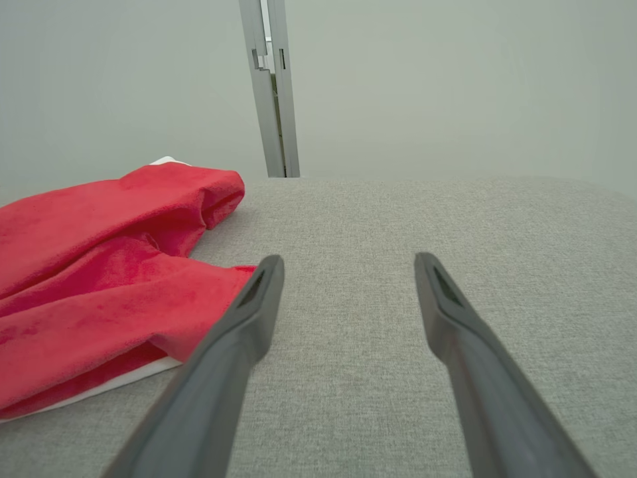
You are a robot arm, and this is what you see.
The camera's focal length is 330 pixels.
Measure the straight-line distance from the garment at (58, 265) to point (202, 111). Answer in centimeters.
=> ~56.2 cm
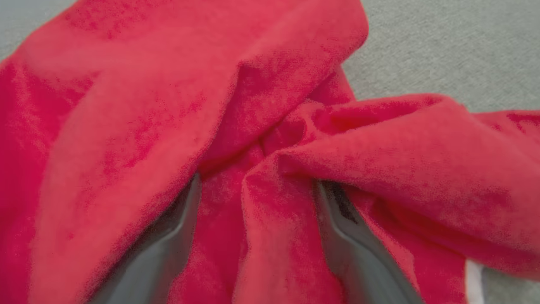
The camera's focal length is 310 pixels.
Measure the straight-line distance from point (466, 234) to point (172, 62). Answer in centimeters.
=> ~11.0 cm
